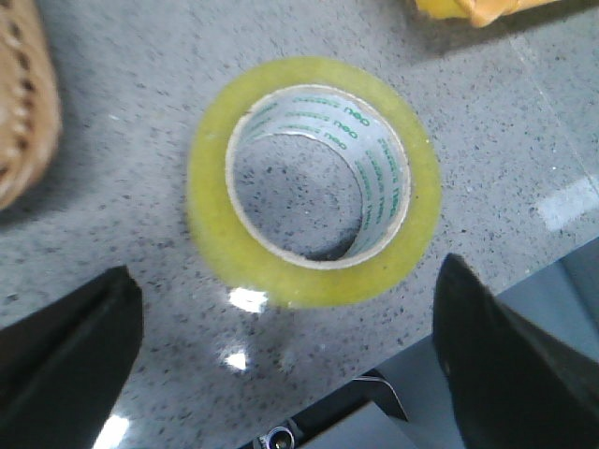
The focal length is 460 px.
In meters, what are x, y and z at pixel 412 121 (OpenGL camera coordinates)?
(0.052, 0.038, -0.212)

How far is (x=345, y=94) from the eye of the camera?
20.7 centimetres

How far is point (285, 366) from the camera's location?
0.699 feet

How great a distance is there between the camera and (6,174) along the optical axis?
146 millimetres

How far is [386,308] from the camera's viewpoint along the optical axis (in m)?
0.234

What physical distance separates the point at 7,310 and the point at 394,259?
16.1 centimetres

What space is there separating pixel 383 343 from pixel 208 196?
0.386ft

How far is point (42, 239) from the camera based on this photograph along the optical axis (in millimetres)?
202

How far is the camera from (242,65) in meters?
0.251

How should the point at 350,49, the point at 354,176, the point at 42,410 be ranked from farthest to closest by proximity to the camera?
the point at 350,49, the point at 354,176, the point at 42,410

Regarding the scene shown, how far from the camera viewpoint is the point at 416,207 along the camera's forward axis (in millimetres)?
200

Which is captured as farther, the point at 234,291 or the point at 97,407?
the point at 234,291

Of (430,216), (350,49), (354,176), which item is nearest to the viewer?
(430,216)

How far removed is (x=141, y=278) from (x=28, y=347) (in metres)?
0.144

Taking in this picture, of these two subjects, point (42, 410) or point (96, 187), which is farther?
point (96, 187)

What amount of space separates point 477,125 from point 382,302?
126 millimetres

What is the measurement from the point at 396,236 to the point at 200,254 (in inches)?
3.58

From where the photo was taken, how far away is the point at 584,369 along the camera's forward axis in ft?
0.229

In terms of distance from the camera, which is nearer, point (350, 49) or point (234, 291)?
point (234, 291)

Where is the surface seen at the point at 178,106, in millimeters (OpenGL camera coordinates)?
(-62, 50, -235)

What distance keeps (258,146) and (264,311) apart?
0.084 meters

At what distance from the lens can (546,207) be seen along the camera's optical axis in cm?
27.7

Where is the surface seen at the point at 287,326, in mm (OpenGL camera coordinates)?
(-6, -59, -218)
